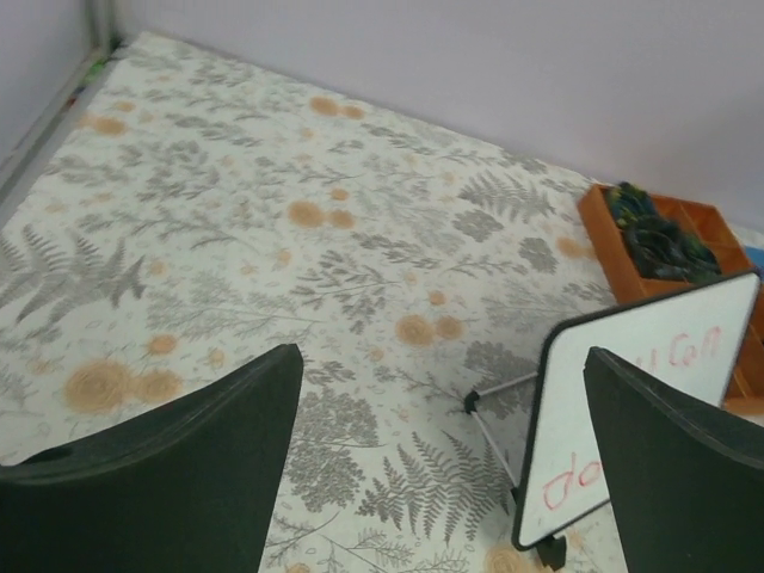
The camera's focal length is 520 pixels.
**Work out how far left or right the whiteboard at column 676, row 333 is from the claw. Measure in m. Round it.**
right: 0.19 m

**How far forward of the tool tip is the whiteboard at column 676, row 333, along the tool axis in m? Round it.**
0.17 m

